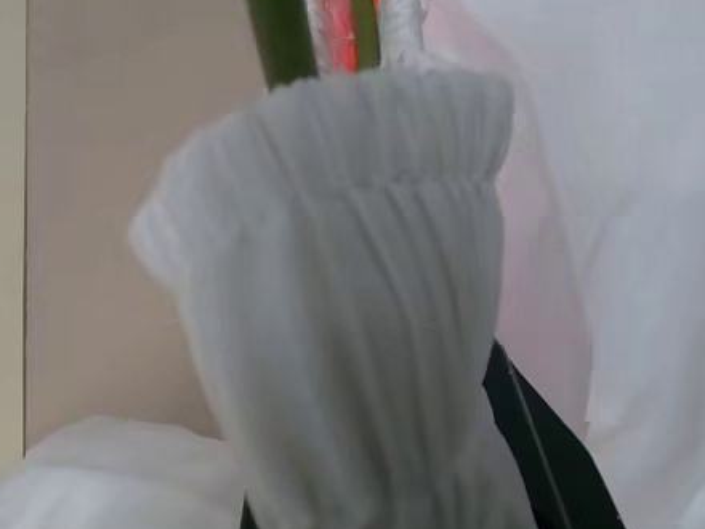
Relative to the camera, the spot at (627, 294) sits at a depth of 21.2 centimetres.
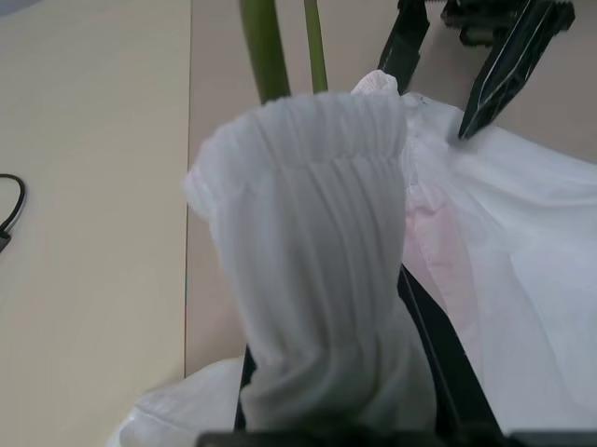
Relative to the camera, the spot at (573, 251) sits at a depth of 21.7 centimetres.
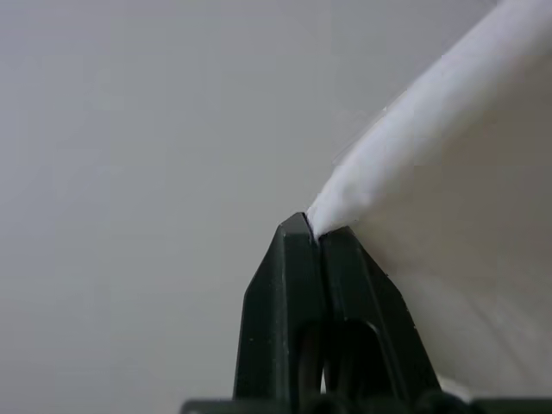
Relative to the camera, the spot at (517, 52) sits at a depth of 14.3 centimetres.
